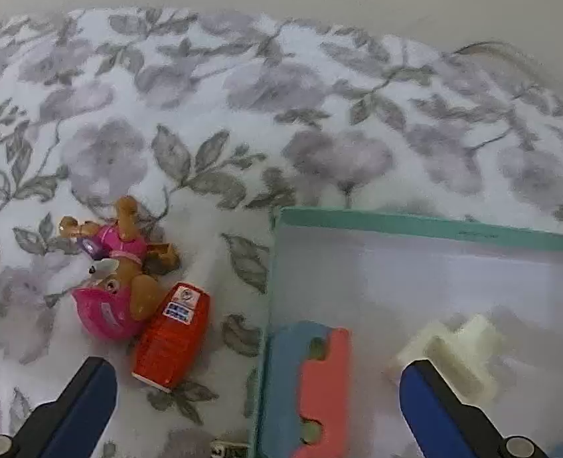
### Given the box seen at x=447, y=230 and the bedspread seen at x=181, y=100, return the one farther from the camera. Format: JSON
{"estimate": "bedspread"}

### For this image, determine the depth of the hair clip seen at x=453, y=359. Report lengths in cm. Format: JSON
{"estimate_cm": 17.4}

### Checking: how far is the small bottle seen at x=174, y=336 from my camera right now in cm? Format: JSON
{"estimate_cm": 18.3}

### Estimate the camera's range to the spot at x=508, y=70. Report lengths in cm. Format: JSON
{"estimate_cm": 33.0}

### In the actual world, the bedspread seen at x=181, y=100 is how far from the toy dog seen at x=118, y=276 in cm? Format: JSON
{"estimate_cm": 15.4}

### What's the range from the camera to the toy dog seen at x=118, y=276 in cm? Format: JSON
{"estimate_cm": 18.3}

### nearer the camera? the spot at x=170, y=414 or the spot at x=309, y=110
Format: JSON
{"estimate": "spot at x=170, y=414"}

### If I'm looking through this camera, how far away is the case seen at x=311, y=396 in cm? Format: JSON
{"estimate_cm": 16.3}

